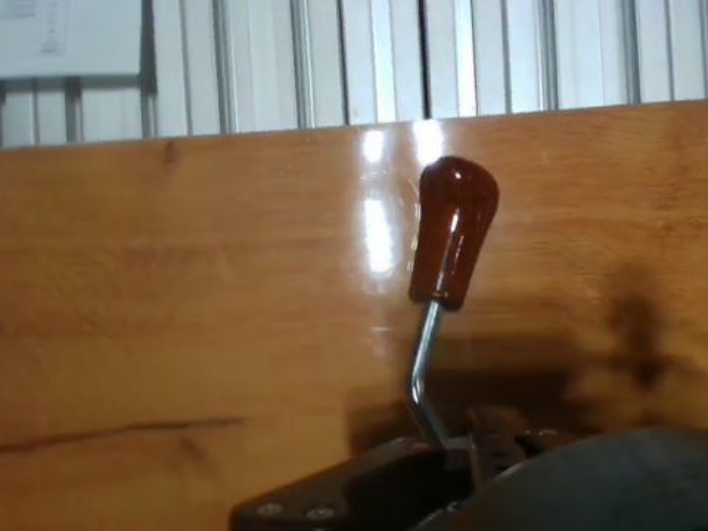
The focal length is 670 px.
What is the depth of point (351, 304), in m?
0.379
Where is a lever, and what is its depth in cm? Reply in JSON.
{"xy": [457, 185], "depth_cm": 33.4}
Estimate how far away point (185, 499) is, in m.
0.382
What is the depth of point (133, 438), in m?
0.383
